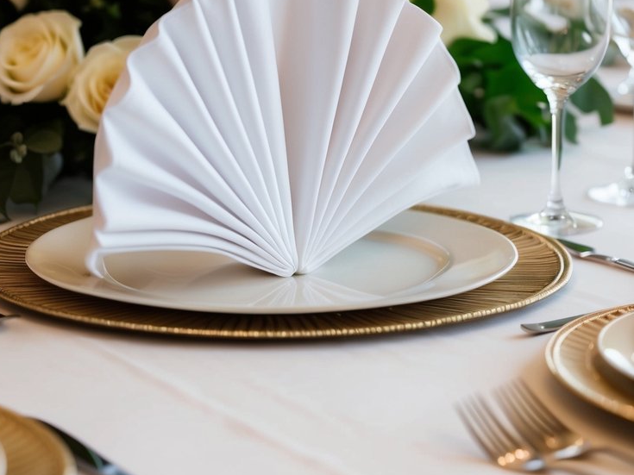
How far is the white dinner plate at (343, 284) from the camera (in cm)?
100.4
